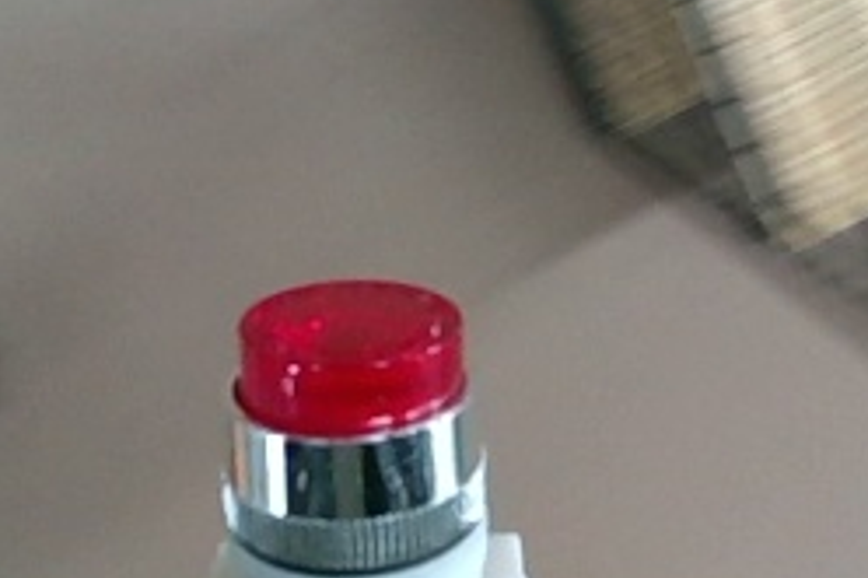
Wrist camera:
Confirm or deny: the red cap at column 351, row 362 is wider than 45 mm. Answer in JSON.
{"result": false}
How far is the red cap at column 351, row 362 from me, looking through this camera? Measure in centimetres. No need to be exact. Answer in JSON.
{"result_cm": 14}
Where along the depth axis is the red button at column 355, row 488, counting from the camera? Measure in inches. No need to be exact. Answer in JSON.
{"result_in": 5}
